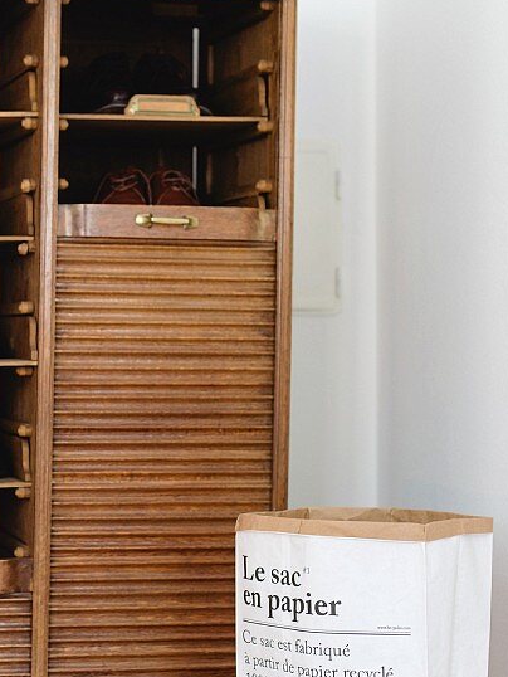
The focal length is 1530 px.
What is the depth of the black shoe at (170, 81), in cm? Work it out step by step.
Opposite edges: (131, 79), (208, 103)
Actual span parallel to the image plane ≈ 17.3 cm
Span in pixels = √((208 - 131)² + (103 - 79)²) = 81 px
Depth = focal length × actual span / span in pixels = 1530 × 17.3 / 81 = 326.8 cm
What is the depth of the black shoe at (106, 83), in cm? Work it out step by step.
Opposite edges: (108, 53), (108, 113)
Actual span parallel to the image plane ≈ 12.7 cm
Span in pixels = 113 - 53 = 60 px
Depth = focal length × actual span / span in pixels = 1530 × 12.7 / 60 = 323.9 cm
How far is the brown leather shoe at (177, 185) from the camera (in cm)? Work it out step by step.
Opposite edges: (150, 189), (195, 189)
Actual span parallel to the image plane ≈ 9.4 cm
Span in pixels = 195 - 150 = 45 px
Depth = focal length × actual span / span in pixels = 1530 × 9.4 / 45 = 319.6 cm
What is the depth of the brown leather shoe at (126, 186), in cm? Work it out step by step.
Opposite edges: (99, 189), (150, 189)
Actual span parallel to the image plane ≈ 10.9 cm
Span in pixels = 150 - 99 = 51 px
Depth = focal length × actual span / span in pixels = 1530 × 10.9 / 51 = 327.0 cm
